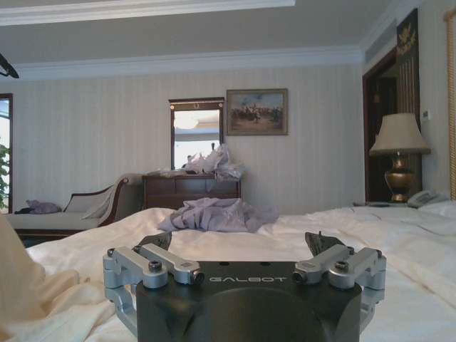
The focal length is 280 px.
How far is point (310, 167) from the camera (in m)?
3.588
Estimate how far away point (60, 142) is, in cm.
390.7
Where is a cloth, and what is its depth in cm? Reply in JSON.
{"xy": [231, 215], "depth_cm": 121.6}
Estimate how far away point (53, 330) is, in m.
0.322
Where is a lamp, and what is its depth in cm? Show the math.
Position in the image: (400, 139)
Edge pixels: (383, 116), (413, 181)
Size in the image = sqrt((413 - 383)^2 + (181 - 116)^2) = 72 px
Physical size: about 57.7 cm
Distance from the camera = focal length * physical size / size in the image = 280 * 57.7 / 72 = 224.4 cm
